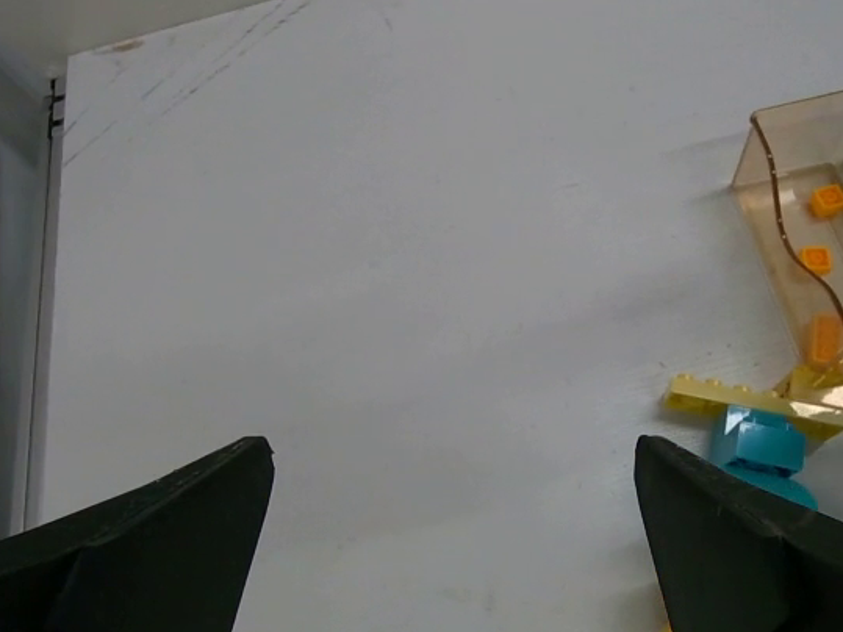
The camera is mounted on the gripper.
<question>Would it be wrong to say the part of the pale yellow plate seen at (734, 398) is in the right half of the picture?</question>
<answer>No</answer>
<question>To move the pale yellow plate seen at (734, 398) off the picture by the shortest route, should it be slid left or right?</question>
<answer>Right</answer>
